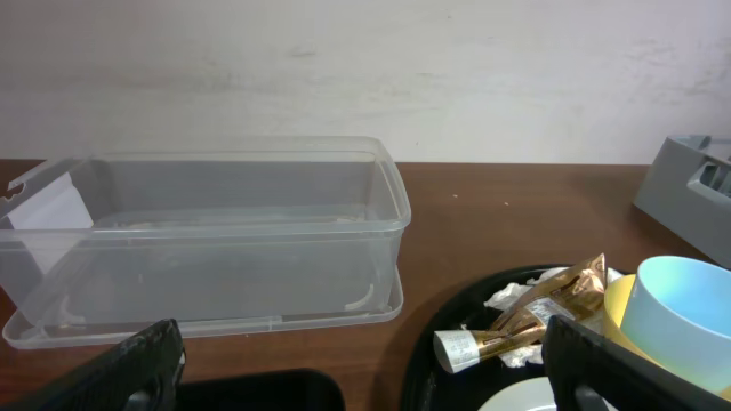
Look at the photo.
Sideways move to line up with the light-blue cup seen at (676, 323), please. Answer in millimetres. Use a full sentence.

Seen from the wrist camera, the light-blue cup seen at (676, 323) is offset from the fingertips by 188 mm to the right.

Robot self-check: advance 140 mm in gripper direction; still short of the light-blue cup seen at (676, 323)? Yes or no?

no

